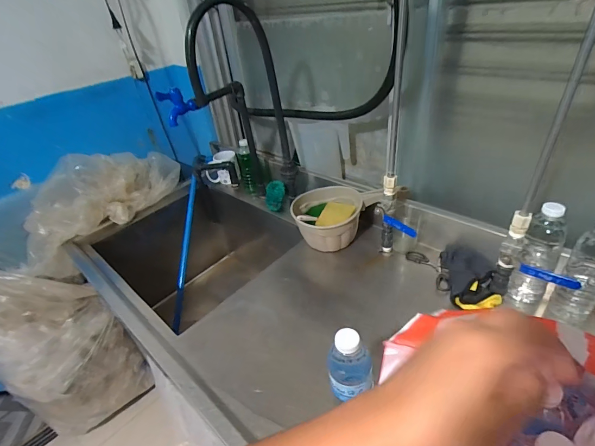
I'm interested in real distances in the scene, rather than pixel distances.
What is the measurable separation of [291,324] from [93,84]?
35.99 inches

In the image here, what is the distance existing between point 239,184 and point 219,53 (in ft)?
1.516

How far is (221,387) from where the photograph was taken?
1.910ft

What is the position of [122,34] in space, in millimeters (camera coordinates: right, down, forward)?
(-525, -567, 1006)

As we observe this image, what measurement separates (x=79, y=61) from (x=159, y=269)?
72.9cm

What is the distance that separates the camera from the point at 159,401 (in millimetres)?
1422

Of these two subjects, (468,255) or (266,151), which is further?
(266,151)

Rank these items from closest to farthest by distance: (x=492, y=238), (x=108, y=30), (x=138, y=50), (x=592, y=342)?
(x=592, y=342)
(x=492, y=238)
(x=108, y=30)
(x=138, y=50)

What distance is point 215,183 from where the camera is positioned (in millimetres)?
1195

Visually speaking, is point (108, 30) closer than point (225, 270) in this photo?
Yes

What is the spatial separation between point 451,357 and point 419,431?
0.147 ft

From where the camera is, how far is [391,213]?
2.415 ft

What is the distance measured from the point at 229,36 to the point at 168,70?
0.244 metres

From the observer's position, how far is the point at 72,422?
121.4 centimetres

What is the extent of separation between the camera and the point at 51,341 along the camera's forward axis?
3.349ft

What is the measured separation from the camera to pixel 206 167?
3.814 feet

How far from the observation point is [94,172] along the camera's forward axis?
1.017 m

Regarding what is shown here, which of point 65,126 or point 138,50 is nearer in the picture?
point 65,126

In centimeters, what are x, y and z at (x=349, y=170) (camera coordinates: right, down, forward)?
(16.1, -16.5, 104.2)

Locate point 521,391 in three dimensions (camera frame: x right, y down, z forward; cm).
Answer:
(12.9, 9.7, 19.3)

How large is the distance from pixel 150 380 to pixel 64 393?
336 millimetres

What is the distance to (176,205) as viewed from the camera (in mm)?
1230

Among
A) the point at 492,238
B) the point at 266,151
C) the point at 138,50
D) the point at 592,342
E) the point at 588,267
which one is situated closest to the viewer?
the point at 592,342
